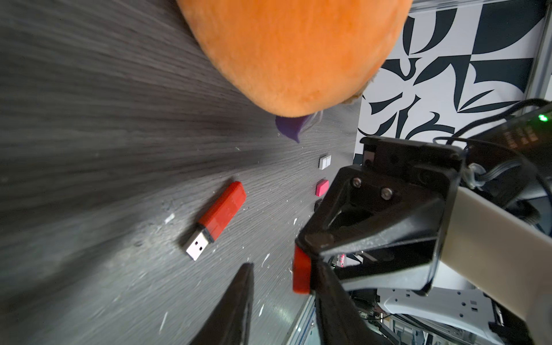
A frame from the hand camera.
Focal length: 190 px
The red usb drive @ 217,217 has a width of 0.017 m.
The camera's distance to the red usb drive @ 217,217 comes out to 0.123 m.
